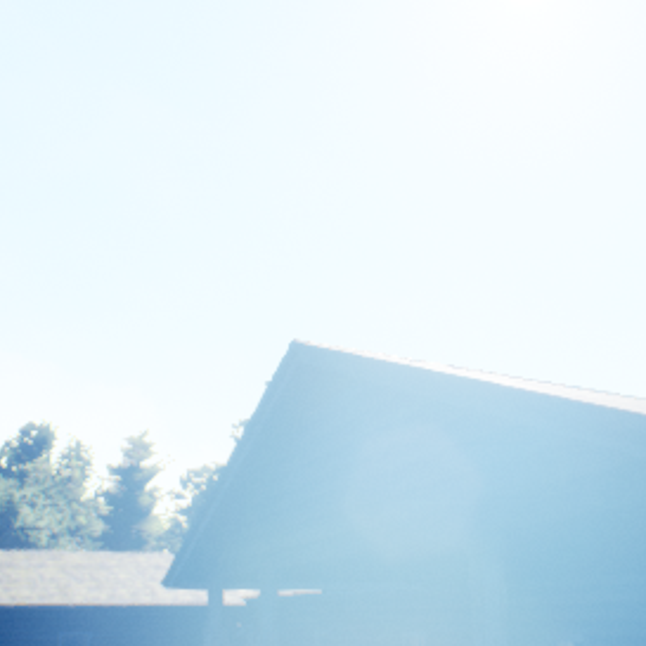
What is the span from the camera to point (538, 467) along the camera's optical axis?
16.2ft

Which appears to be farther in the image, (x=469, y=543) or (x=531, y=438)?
(x=469, y=543)

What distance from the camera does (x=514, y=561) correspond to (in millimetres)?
8557

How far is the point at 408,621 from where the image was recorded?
51.8 feet

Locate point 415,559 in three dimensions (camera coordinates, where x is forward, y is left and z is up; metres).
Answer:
(8.07, -1.05, -2.64)

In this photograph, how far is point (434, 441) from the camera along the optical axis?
6.30 meters

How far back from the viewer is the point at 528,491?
499 cm

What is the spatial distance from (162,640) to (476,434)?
86.8 feet

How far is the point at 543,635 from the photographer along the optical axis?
1169 cm

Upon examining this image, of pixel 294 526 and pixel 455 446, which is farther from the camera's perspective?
pixel 294 526

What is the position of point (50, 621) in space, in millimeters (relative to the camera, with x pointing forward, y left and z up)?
(27619, 9333, -10688)

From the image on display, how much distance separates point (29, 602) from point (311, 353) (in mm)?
22882

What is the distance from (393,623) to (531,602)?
5.04 meters

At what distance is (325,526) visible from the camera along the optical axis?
26.8 ft

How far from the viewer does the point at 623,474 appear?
4185mm

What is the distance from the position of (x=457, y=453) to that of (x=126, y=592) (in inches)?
1013

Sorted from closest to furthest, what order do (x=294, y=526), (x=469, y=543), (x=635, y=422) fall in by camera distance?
(x=635, y=422)
(x=469, y=543)
(x=294, y=526)

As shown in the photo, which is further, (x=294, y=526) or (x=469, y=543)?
(x=294, y=526)

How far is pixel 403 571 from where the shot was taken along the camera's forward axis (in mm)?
10260

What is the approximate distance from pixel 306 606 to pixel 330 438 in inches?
566

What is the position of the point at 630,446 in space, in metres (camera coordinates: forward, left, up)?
(3.50, -1.52, -0.62)

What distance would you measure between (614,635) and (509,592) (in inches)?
103

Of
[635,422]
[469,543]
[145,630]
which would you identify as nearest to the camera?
[635,422]
